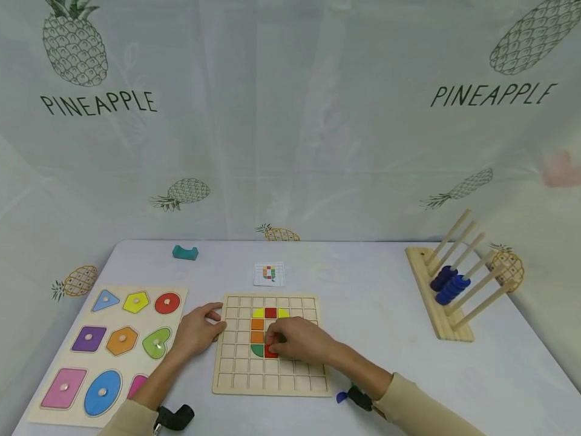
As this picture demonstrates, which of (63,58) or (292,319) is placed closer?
(63,58)

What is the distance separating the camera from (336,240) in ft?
2.63

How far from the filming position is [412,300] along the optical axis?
0.68 meters

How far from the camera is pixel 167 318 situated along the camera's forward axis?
58.6 centimetres

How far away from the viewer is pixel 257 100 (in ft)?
1.41

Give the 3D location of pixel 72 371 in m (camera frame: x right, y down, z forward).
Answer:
(-0.424, 0.334, 0.487)

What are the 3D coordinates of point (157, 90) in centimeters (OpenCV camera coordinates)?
(-20.8, -22.1, 40.8)

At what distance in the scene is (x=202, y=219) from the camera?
0.68 meters

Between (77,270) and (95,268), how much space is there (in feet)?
0.18

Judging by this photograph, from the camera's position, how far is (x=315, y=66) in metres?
0.40

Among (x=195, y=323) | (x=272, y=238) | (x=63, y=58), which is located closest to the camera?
(x=63, y=58)

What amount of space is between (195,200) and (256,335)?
0.35 metres

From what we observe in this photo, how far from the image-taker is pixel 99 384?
473mm

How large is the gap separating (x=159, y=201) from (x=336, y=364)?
50.4 centimetres

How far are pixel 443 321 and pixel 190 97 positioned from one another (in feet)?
2.27

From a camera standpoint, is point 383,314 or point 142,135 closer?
point 142,135

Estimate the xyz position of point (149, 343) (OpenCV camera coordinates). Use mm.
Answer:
(-294, 292, 540)

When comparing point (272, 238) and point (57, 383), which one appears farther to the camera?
point (272, 238)

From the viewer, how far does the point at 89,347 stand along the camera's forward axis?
20.48 inches

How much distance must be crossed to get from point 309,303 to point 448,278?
0.31 m

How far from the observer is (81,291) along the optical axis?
0.63 meters

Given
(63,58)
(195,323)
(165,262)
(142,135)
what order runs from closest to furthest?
(63,58) → (142,135) → (195,323) → (165,262)

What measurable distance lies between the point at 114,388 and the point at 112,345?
92 millimetres
